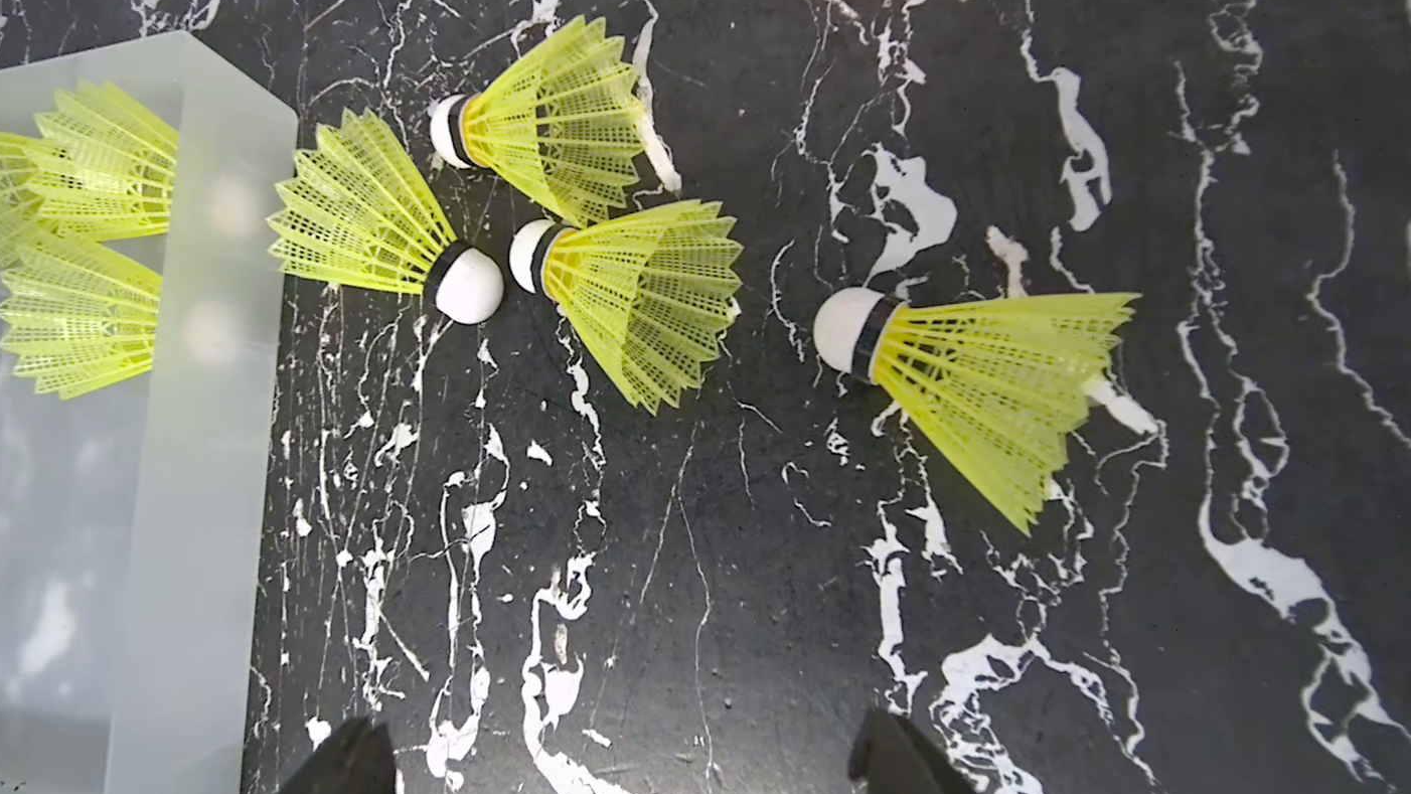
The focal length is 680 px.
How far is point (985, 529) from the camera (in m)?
0.213
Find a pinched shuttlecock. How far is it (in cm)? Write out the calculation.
Location: (986, 371)
Endpoints: (829, 299), (1085, 416)
Size in the image = sqrt((1085 - 829)^2 + (416 - 299)^2) = 281 px
Real size: about 7.7 cm
Depth = focal length * real size / size in the image = 680 * 7.7 / 281 = 18.6 cm
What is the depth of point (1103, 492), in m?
0.206
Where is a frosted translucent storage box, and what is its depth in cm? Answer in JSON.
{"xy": [13, 745], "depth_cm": 30.7}
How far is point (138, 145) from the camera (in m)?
0.270
